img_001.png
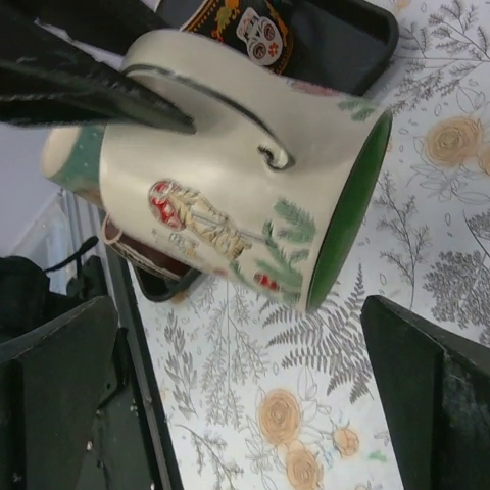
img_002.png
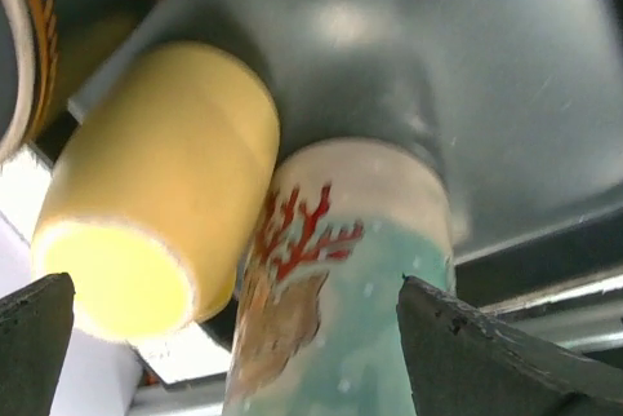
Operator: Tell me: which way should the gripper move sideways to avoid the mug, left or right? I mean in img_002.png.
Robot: right
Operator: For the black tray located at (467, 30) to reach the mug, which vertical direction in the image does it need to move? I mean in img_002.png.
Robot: down
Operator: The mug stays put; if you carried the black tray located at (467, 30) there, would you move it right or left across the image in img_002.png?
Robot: left
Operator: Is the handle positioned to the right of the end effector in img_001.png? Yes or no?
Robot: yes
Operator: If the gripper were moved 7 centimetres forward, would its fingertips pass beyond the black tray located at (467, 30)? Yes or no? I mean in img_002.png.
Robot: no
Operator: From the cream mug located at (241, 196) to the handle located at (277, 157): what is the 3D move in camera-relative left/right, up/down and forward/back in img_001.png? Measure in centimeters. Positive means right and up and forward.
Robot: (+1.3, +1.3, -1.0)
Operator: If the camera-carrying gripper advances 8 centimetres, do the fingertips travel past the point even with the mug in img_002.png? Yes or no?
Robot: yes
